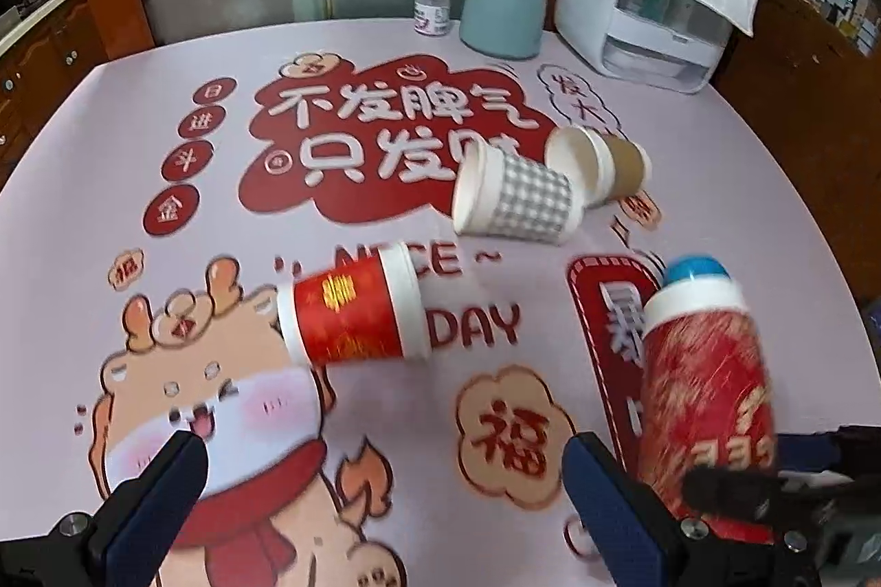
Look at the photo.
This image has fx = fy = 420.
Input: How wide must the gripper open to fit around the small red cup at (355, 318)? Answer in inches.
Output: I'd put it at 2.2 inches.
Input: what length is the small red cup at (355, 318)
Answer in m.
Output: Somewhere around 0.078 metres.
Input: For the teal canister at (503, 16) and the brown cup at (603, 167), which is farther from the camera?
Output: The teal canister, I'd say.
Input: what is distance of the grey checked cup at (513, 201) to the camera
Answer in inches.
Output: Roughly 10.9 inches.
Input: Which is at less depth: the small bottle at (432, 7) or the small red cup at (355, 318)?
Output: The small red cup is in front.
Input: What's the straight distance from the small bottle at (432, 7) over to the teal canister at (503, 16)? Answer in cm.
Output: They're about 10.6 centimetres apart.
